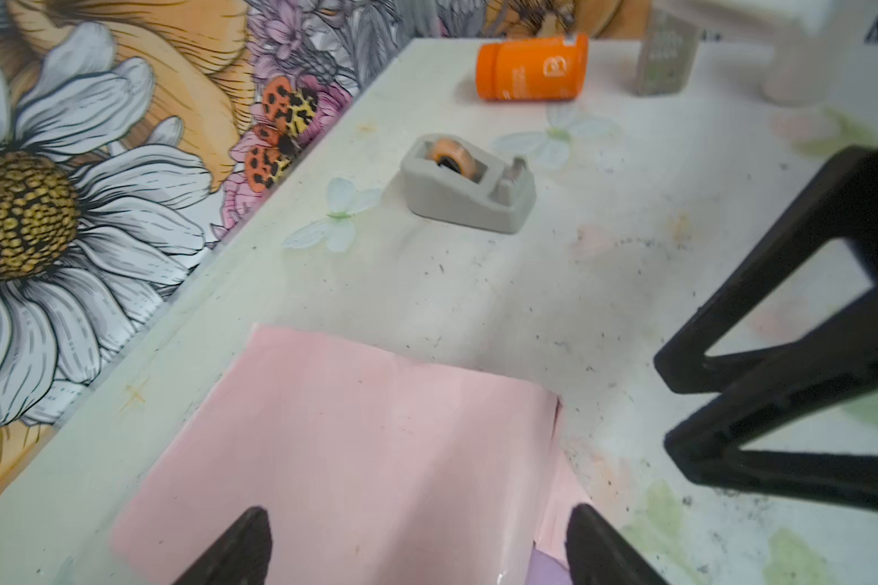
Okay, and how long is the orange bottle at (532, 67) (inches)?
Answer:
approximately 4 in
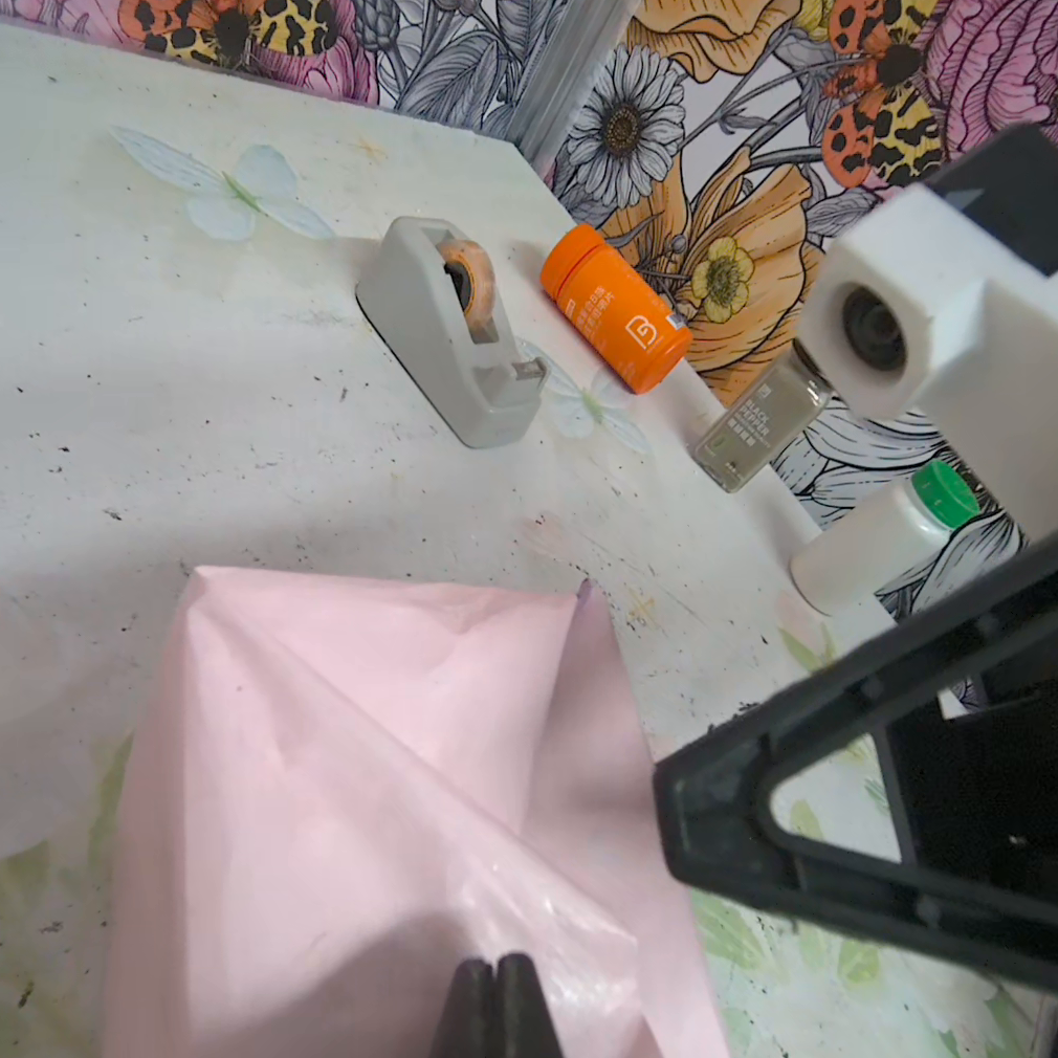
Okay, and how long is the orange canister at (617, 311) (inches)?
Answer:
approximately 4 in
